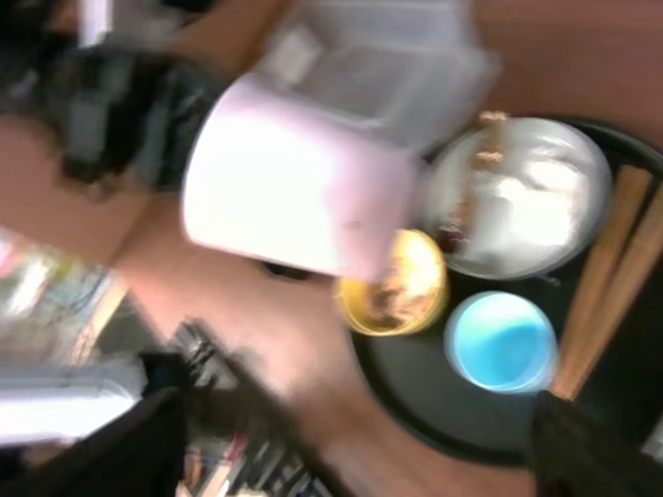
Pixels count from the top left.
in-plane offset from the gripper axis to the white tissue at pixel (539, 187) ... Right 17.7 cm / down 5.7 cm
